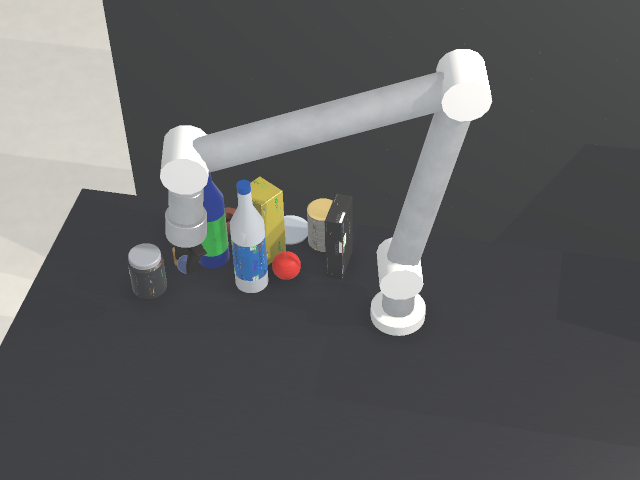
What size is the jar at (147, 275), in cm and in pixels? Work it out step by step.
Actual size ≈ 12.9 cm
Edge pixels: (141, 244), (152, 298)
Size in the image = √((152 − 141)² + (298 − 244)²) = 55 px
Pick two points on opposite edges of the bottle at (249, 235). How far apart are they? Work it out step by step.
Actual size ≈ 7.2 cm
Edge pixels: (231, 237), (264, 235)
Size in the image = √((264 − 231)² + (237 − 235)²) = 33 px
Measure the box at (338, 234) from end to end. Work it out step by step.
Actual size ≈ 20.0 cm
Edge pixels: (338, 194), (338, 278)
Size in the image = 278 − 194 = 84 px
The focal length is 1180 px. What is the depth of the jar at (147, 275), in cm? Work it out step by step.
Depth = focal length × actual size ÷ size in the image = 1180 × 12.9 ÷ 55 = 276.8 cm
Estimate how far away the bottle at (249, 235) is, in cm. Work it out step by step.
Depth = focal length × actual size ÷ size in the image = 1180 × 7.2 ÷ 33 = 257.5 cm
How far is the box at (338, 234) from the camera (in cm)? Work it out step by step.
Depth = focal length × actual size ÷ size in the image = 1180 × 20.0 ÷ 84 = 281.0 cm
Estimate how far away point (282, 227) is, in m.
2.735
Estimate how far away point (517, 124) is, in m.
2.970
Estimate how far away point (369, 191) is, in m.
3.235
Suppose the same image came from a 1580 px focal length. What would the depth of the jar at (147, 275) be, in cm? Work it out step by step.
Depth = focal length × actual size ÷ size in the image = 1580 × 12.9 ÷ 55 = 370.6 cm
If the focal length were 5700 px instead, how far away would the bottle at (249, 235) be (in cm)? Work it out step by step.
Depth = focal length × actual size ÷ size in the image = 5700 × 7.2 ÷ 33 = 1243.6 cm
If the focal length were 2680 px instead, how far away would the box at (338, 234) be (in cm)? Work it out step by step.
Depth = focal length × actual size ÷ size in the image = 2680 × 20.0 ÷ 84 = 638.1 cm
